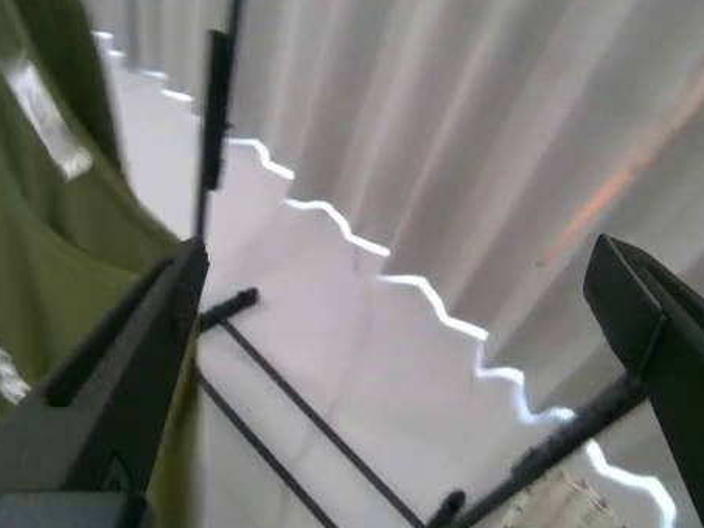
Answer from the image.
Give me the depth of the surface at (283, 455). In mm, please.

about 1105 millimetres

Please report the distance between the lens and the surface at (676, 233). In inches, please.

about 40.3 inches

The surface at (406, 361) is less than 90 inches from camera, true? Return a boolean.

true

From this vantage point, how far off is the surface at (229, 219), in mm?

about 1582 millimetres

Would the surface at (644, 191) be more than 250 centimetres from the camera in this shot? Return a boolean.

false

